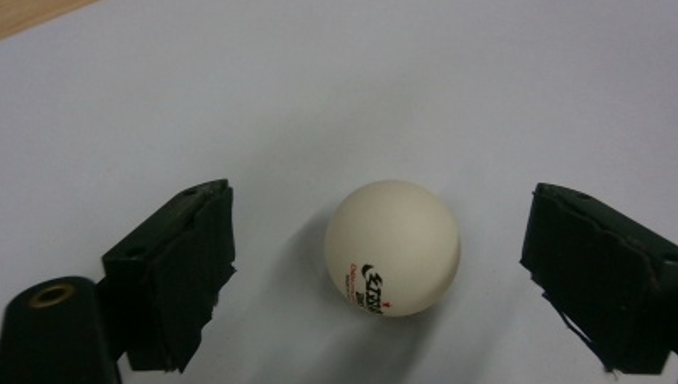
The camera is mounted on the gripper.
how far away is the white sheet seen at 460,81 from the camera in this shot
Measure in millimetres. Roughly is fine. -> 180
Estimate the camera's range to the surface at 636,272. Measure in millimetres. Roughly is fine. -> 62
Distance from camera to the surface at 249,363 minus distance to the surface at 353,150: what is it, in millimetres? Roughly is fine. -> -44
